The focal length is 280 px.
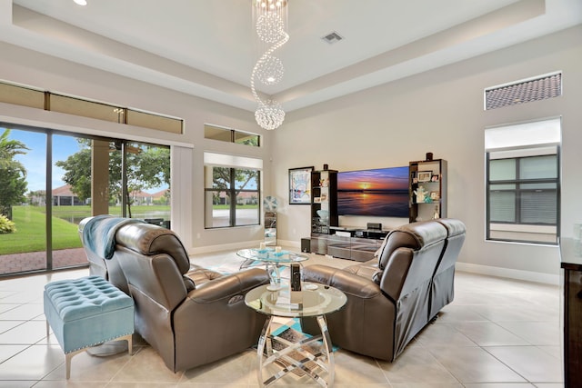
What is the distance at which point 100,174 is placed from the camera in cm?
533

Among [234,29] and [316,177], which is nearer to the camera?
[234,29]

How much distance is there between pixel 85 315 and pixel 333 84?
5602mm

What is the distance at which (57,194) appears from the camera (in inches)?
192

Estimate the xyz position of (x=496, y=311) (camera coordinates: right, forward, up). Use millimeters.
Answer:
(2336, 3186, -1336)

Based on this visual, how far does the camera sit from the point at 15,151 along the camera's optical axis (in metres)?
4.54

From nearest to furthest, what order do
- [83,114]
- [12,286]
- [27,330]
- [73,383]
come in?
[73,383]
[27,330]
[12,286]
[83,114]

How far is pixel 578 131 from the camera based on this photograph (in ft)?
12.8

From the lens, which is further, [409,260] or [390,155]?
[390,155]

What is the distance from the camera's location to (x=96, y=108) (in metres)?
5.14

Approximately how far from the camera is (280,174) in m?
7.79

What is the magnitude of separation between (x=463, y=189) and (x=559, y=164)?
1.28 meters

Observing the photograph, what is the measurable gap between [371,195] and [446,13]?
325cm

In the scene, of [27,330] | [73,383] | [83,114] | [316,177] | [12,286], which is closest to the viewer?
[73,383]

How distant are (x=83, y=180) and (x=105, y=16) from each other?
2795 millimetres

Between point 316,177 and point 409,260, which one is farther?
point 316,177

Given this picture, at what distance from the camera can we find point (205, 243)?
21.6ft

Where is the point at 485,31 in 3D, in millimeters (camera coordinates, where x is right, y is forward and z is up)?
(2877, 4145, 2412)

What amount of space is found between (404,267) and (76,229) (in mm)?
5580

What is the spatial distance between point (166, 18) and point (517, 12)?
500 cm

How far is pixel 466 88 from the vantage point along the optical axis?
190 inches

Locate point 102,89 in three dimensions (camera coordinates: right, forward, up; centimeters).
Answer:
(-342, 506, 189)

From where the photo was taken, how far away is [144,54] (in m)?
5.02
